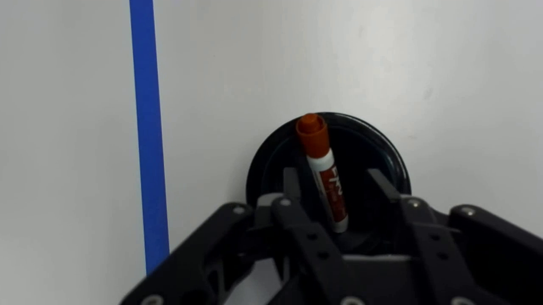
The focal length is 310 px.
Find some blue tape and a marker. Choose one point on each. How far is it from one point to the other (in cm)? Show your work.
Blue tape: pixel (142, 18), depth ≈ 30.9 cm
Marker: pixel (312, 127), depth ≈ 18.1 cm
Gap in the image plane ≈ 19.4 cm
Depth gap = 30.9 - 18.1 = 12.8 cm
Distance = √(gap in the image plane² + depth gap²) = √(19.4² + 12.8²) = 23.2 cm
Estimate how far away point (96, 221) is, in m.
0.301
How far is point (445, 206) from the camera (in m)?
0.277
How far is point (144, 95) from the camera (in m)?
0.304
